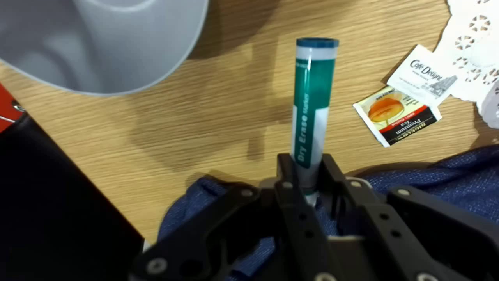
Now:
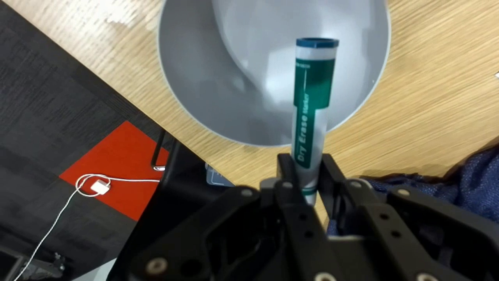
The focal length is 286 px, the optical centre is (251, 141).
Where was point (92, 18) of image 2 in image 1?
out of view
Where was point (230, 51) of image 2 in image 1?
out of view
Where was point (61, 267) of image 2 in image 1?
out of view
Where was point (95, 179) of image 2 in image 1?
out of view
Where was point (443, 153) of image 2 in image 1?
hidden
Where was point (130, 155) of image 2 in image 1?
hidden
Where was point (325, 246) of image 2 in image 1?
on the gripper
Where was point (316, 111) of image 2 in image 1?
moved
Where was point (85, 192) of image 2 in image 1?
out of view
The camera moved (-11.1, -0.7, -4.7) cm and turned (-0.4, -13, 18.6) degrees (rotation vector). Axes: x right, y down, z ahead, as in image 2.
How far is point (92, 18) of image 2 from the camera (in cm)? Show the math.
Same point in image 1: out of view, so can't triangulate
Depth by eye ≈ 25.6 cm
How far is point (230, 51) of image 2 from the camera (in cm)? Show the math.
Same point in image 1: out of view, so can't triangulate
Depth by eye ≈ 26.8 cm
